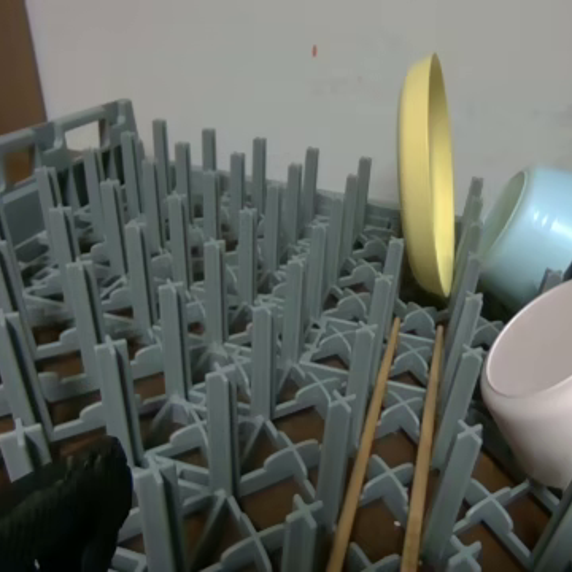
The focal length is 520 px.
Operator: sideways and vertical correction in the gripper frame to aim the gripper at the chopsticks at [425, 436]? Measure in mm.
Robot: right by 38, down by 135
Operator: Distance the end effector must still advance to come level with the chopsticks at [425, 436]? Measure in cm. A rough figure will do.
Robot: 16
